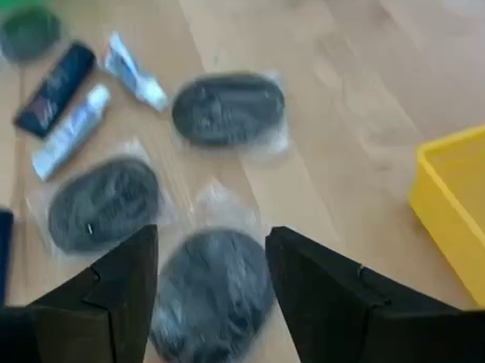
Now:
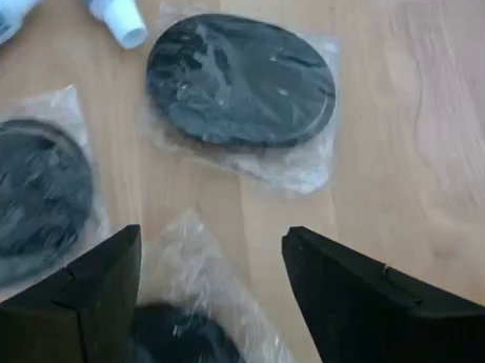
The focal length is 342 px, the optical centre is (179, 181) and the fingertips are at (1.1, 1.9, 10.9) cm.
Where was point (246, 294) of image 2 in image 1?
[257, 215]
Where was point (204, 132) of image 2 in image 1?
[212, 138]
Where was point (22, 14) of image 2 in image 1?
[101, 110]
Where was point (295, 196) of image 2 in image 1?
[274, 156]
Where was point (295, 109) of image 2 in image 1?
[262, 113]
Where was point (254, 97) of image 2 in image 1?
[237, 113]
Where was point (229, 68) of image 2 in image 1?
[219, 102]
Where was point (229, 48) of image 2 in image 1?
[217, 92]
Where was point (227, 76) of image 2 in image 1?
[219, 107]
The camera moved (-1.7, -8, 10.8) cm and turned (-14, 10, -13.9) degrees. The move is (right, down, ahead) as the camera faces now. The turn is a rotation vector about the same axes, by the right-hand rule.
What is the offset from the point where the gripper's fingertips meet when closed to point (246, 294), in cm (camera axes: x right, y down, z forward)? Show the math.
Same point in image 1: (257, 215)
Lens distortion: small
Without the rotation = (257, 215) rotated by (14, -10, 13.9) degrees = (196, 142)
Shift in y = 142 - 294 = -152 px
Pixels from centre = 142 - 181 = -39 px
Depth = (focal length * move down - pixels from centre * move ahead) / shift = (342 * (-8) - (-39) * 10.8) / (-152) = (-2736 - (-421.2)) / (-152) = -2314.8 / (-152) = 15.2 cm
Right of the camera = (x - centre x) * depth / focal length = (246 - 179) * 15.2 / 342 = 3.0 cm
Down from the camera = (y - centre y) * depth / focal length = (294 - 181) * 15.2 / 342 = 5.0 cm
From the fingertips = (right, down, depth) - fingertips = (3.0, 5.0, 15.2) - (1.1, 1.9, 10.9) = (1.9, 3.1, 4.3) cm
Between the fingers? no
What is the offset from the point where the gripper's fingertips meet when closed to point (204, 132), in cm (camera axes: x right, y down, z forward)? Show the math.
Same point in image 1: (212, 138)
Lens distortion: small
Without the rotation = (212, 138) rotated by (14, -10, 13.9) degrees = (173, 52)
Shift in y = 52 - 132 = -80 px
Pixels from centre = 52 - 181 = -129 px
Depth = (focal length * move down - pixels from centre * move ahead) / shift = (342 * (-8) - (-129) * 10.8) / (-80) = (-2736 - (-1393.2)) / (-80) = -1342.8 / (-80) = 16.8 cm
Right of the camera = (x - centre x) * depth / focal length = (204 - 179) * 16.8 / 342 = 1.2 cm
Down from the camera = (y - centre y) * depth / focal length = (132 - 181) * 16.8 / 342 = -2.4 cm
From the fingertips = (right, down, depth) - fingertips = (1.2, -2.4, 16.8) - (1.1, 1.9, 10.9) = (0.1, -4.3, 5.9) cm
Between the fingers? no
